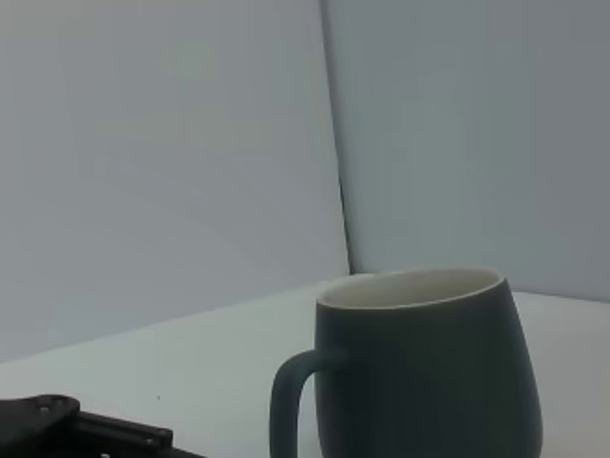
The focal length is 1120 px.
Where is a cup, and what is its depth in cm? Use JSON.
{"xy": [426, 386], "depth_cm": 45.4}
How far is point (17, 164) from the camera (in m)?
0.859
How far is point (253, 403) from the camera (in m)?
0.664
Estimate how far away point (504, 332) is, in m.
0.467
